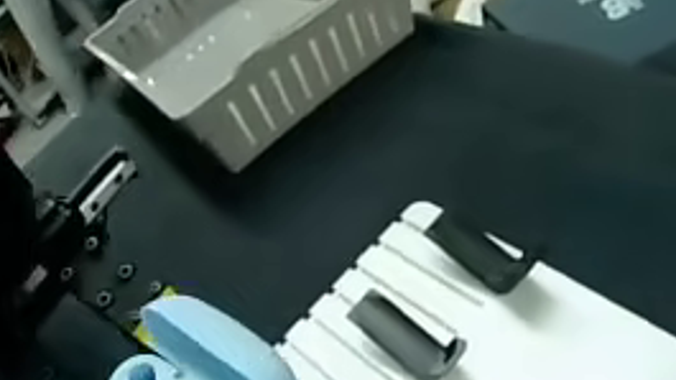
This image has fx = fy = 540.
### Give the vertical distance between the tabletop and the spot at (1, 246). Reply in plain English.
Relative to the tabletop, the height of the spot at (1, 246) is 167 millimeters.

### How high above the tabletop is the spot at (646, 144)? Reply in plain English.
The spot at (646, 144) is 0 millimeters above the tabletop.

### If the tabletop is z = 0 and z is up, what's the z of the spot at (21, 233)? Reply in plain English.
Relative to the tabletop, the height of the spot at (21, 233) is 164 millimeters.

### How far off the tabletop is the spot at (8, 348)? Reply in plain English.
The spot at (8, 348) is 145 millimeters above the tabletop.

